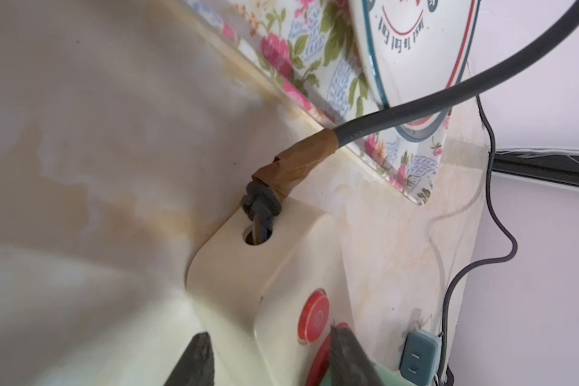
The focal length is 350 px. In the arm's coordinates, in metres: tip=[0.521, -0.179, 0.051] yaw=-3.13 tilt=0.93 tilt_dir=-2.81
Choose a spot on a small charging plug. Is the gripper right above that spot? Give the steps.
Small charging plug: at (422, 348)
Where the gripper would land: (263, 353)
Gap right in the picture ~ 0.265 m
Gap up in the picture ~ -0.174 m
Picture right, in the arm's axes = (cos(yaw), sin(yaw)) = (cos(-3.13), sin(-3.13)) = (-1.000, -0.012)
Picture up, in the arm's axes = (-sin(yaw), cos(yaw)) = (0.012, -1.000)
Move = gap right * picture right + gap up * picture up = 0.265 * (-1.000, -0.012) + (-0.174) * (0.012, -1.000) = (-0.267, 0.171) m
Goal = tip + move = (0.521, -0.179) + (-0.267, 0.171) = (0.254, -0.008) m
Length of the move = sqrt((-0.267)**2 + 0.171**2) = 0.317 m
Lined up (within 0.02 m)? 0.317 >= 0.02, so no
